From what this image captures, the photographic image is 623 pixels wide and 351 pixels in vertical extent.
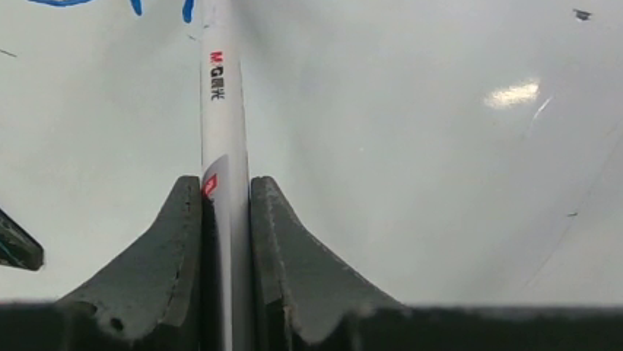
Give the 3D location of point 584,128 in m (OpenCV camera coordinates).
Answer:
(0.077, -0.014, 0.189)

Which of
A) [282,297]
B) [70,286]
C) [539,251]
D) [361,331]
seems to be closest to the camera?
[361,331]

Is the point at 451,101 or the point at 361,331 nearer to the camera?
the point at 361,331

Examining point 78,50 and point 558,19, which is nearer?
point 558,19

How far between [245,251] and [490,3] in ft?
0.330

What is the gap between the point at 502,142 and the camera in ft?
0.643

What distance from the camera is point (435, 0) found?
17.2 cm

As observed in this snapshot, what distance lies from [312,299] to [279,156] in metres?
0.136

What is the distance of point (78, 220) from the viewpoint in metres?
0.254

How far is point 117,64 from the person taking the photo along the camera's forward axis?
20.2cm

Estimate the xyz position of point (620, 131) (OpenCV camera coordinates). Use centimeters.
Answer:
(8.6, -1.3, 18.8)

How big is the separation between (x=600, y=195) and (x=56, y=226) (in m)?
0.203

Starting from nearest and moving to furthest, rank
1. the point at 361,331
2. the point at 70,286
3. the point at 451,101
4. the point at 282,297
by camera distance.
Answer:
the point at 361,331, the point at 282,297, the point at 451,101, the point at 70,286

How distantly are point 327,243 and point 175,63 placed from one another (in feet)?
0.282

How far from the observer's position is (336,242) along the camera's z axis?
0.764 feet

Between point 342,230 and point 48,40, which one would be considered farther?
point 342,230

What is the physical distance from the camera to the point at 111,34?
0.195 meters

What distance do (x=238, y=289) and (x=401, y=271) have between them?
5.41 inches

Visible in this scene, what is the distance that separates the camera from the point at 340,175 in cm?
21.4

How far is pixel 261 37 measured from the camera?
7.37 inches

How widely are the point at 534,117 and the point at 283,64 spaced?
0.244ft

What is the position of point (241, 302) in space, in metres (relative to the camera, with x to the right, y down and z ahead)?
(-0.012, 0.021, 0.105)

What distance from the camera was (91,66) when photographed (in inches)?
8.05
